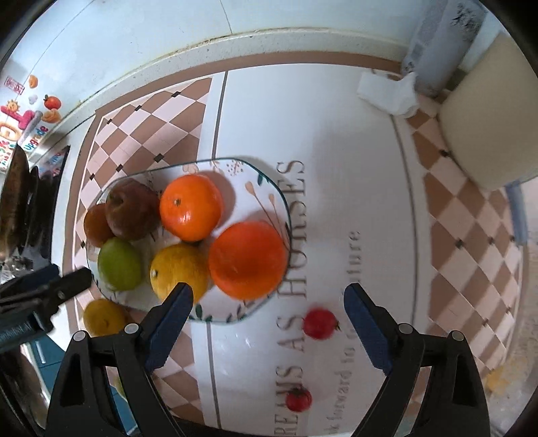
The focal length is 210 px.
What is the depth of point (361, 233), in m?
0.195
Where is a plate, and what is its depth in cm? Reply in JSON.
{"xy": [251, 196], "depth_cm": 20.0}
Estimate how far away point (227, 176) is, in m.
0.202
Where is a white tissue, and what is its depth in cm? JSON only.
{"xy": [395, 97], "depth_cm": 19.3}
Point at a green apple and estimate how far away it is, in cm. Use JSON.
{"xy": [118, 260], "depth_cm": 16.9}
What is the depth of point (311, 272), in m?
0.197
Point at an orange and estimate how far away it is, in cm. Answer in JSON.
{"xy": [191, 207], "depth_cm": 16.3}
